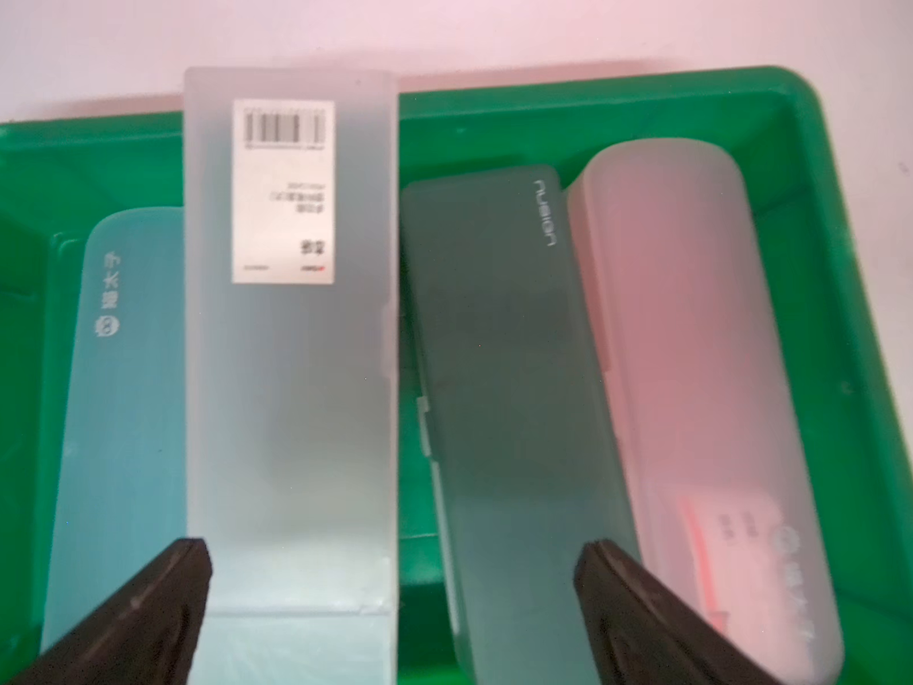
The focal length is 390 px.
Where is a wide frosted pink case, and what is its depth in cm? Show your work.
Pixel: (658, 199)
Endpoints: (617, 438), (791, 400)
Size in the image = sqrt((791 - 617)^2 + (438 - 400)^2) = 178 px
Physical size ≈ 7.3 cm
Depth = focal length * physical size / size in the image = 390 * 7.3 / 178 = 16.0 cm
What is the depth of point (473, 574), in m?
0.147
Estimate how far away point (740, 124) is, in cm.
16.8
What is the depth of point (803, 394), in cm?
15.9
